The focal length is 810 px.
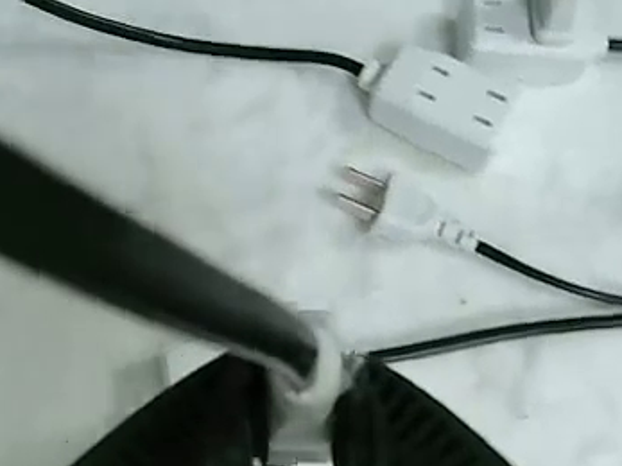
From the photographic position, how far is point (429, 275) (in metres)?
0.280

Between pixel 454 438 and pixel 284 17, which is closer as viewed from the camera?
pixel 454 438

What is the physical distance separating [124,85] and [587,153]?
174 millimetres

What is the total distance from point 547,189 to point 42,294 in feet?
0.594

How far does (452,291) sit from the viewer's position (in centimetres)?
27.8

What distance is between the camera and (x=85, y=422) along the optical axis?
0.256 m

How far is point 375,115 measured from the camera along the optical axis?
296 mm

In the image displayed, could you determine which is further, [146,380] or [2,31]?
[2,31]

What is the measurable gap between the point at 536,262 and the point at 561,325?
26 mm

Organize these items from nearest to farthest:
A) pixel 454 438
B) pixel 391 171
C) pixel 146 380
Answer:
1. pixel 454 438
2. pixel 146 380
3. pixel 391 171

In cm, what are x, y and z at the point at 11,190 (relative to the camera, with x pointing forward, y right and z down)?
(5.3, -1.9, -0.3)

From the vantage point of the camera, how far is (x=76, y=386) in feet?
0.854

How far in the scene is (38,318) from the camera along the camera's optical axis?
0.882ft

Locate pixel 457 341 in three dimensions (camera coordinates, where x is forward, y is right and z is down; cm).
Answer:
(26.6, 4.9, 3.6)

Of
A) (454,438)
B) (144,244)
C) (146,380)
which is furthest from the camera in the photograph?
(146,380)

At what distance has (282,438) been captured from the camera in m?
0.125

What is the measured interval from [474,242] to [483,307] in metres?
0.023

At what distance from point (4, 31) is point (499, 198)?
194 millimetres

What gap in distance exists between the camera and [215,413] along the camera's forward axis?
114mm

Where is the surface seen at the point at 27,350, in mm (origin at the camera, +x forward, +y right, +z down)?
(264, -91, 38)

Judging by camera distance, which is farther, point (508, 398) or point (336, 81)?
point (336, 81)

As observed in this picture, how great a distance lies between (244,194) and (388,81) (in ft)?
0.212

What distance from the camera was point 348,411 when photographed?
4.82 inches
